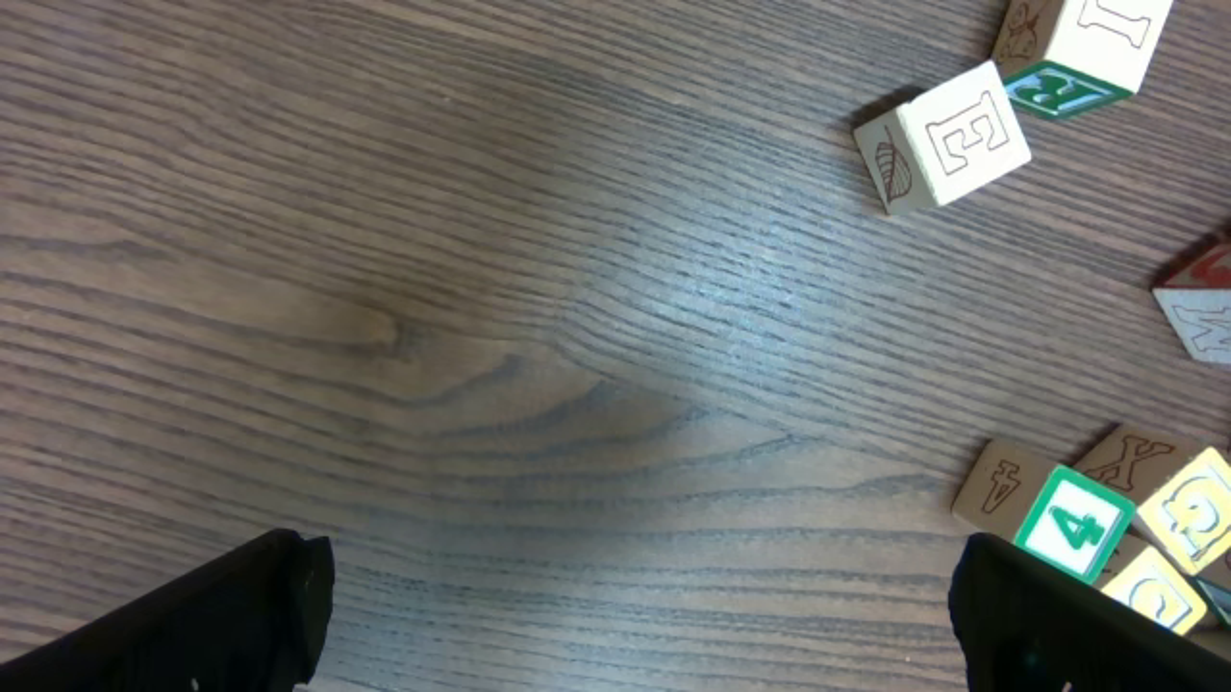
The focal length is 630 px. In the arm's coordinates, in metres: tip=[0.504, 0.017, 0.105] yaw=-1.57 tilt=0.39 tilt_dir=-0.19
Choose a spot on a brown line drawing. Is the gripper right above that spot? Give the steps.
Brown line drawing: at (1006, 483)
Going straight down, the gripper lands at: (589, 427)
Gap right in the image ≈ 0.132 m
Gap up in the image ≈ -0.016 m
Image right, in the arm's axes = (cos(yaw), sin(yaw)) = (cos(-1.57), sin(-1.57)) = (0.001, -1.000)
Image up, in the arm's axes = (-sin(yaw), cos(yaw)) = (1.000, 0.001)
Move = gap right · image right + gap up · image up = 0.132 · (0.001, -1.000) + (-0.016) · (1.000, 0.001) = (-0.016, -0.132) m
Target = tip + move = (0.504, 0.017) + (-0.016, -0.132) = (0.488, -0.115) m
Length of the move = √((-0.016)² + (-0.132)²) = 0.133 m
Lined up (within 0.02 m)? 0.133 ≥ 0.02, so no
